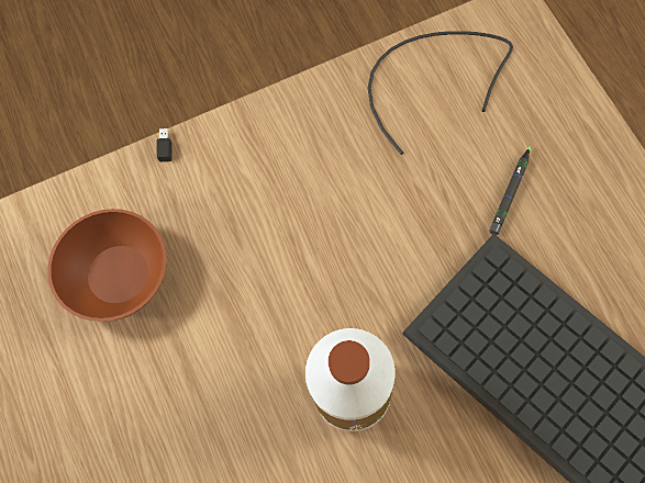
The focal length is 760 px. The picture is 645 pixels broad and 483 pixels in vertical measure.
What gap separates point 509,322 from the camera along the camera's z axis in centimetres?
68.9

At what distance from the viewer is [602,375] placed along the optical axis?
26.17 inches

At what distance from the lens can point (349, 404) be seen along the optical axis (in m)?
0.570

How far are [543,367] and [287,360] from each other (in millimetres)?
231

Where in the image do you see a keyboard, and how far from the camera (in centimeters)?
[579, 391], 66.4 centimeters

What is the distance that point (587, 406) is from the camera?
657 millimetres

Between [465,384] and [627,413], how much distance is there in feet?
0.467

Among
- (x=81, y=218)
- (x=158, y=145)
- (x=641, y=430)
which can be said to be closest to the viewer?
(x=641, y=430)

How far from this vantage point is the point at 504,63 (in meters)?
0.792

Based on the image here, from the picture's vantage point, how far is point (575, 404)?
658 millimetres

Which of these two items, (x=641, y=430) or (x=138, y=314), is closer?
(x=641, y=430)

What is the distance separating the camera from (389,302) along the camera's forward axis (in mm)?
716

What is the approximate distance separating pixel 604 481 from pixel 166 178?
1.624 ft

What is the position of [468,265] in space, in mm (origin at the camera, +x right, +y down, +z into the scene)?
(137, 22, 709)

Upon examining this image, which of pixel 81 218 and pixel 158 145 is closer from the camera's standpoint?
pixel 81 218

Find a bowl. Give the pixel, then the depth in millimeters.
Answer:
(107, 265), 740 millimeters

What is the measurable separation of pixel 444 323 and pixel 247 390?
18.8 centimetres

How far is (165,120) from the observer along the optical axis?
1.835m

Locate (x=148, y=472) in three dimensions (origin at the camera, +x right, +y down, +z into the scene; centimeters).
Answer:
(-15.2, 20.3, 67.6)

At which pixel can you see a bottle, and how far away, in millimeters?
(351,379), 542 millimeters
